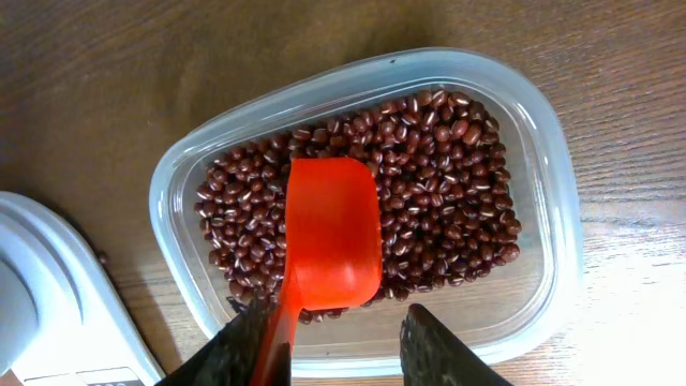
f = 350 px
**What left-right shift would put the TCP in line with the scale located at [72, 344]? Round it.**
left: 21 centimetres

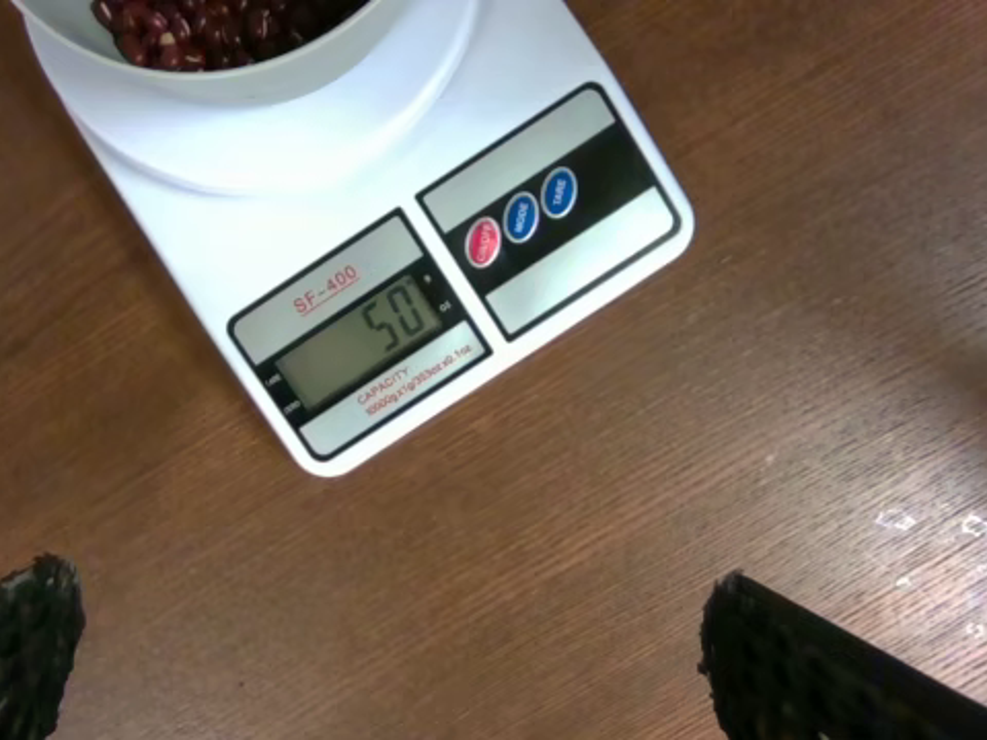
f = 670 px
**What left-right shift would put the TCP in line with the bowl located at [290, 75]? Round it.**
left: 3 centimetres

